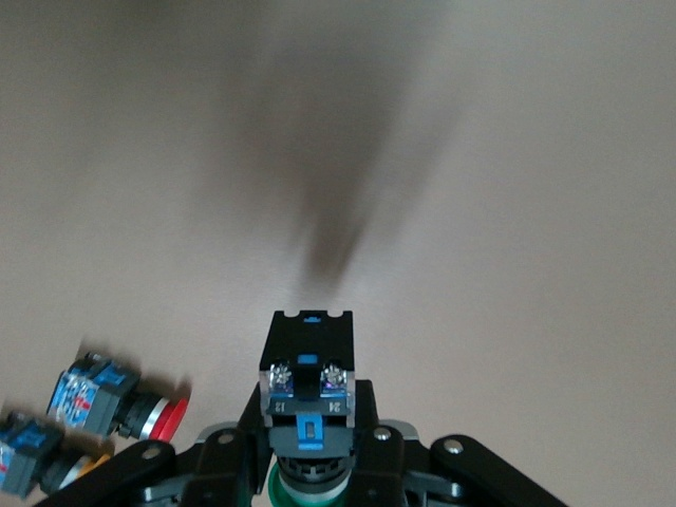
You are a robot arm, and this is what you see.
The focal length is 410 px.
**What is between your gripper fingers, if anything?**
A green-capped push button

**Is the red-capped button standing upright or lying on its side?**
The red-capped button is lying on its side.

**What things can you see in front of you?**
I can see three push buttons with green, red and yellow-orange caps, and my black gripper fingers, against a plain pale surface.

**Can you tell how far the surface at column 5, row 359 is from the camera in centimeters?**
27.4

